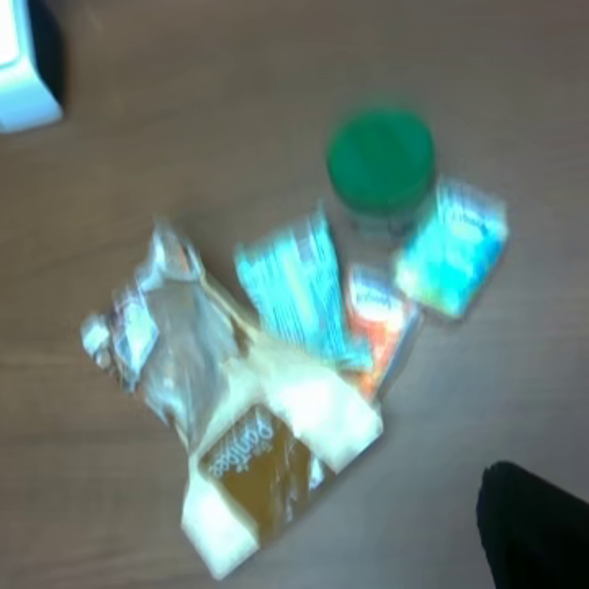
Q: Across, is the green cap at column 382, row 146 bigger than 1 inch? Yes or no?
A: Yes
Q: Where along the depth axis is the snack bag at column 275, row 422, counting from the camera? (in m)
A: Somewhere near 0.328 metres.
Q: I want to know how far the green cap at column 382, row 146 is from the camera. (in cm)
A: Around 33.2 centimetres.
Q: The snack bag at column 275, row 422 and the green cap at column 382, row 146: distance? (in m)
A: Somewhere around 0.185 metres.
